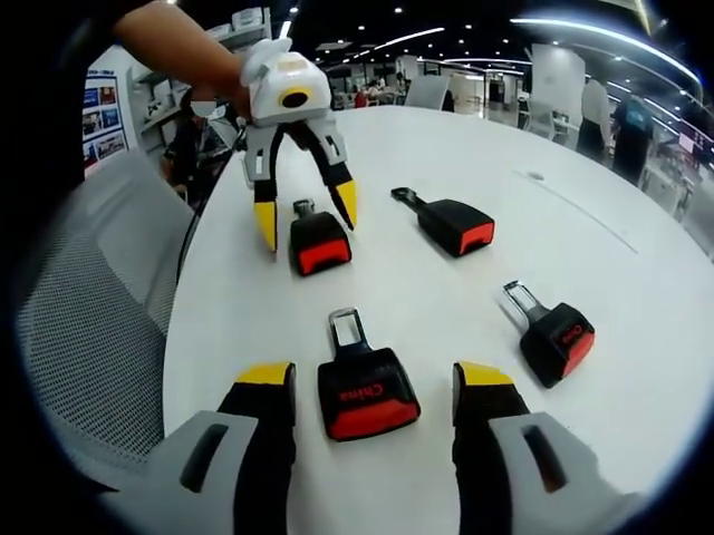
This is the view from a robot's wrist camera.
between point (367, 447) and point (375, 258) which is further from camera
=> point (375, 258)
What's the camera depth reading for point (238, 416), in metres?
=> 0.060
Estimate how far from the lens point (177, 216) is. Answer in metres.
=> 0.310
